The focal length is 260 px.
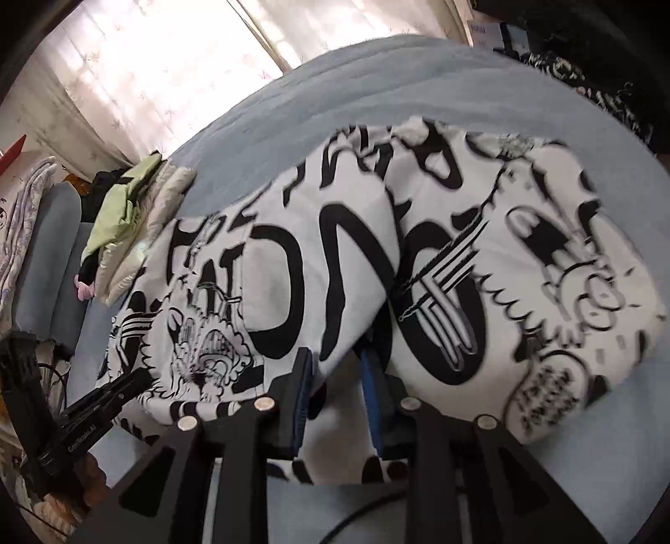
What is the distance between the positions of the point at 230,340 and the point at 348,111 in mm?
380

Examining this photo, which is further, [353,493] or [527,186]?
[527,186]

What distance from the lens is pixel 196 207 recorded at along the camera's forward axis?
1.361ft

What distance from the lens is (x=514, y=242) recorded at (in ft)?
0.45

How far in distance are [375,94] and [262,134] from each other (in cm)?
24.1

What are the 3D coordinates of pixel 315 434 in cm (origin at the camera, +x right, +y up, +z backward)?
(-1.2, -8.6, -13.3)

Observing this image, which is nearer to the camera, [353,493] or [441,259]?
[353,493]

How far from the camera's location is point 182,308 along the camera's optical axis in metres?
0.20

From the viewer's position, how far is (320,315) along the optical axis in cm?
14.6

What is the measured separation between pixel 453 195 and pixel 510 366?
130 millimetres

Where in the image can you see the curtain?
(167, 55)

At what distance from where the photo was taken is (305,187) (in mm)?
212

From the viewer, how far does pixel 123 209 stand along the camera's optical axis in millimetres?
356

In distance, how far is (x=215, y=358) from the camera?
164mm

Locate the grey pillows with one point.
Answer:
(55, 260)

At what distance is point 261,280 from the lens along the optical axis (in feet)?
0.54

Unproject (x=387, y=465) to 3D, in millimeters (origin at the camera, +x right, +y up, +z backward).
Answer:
(27, -93, -109)

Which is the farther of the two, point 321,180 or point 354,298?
point 321,180

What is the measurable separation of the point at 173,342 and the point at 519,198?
29.6cm
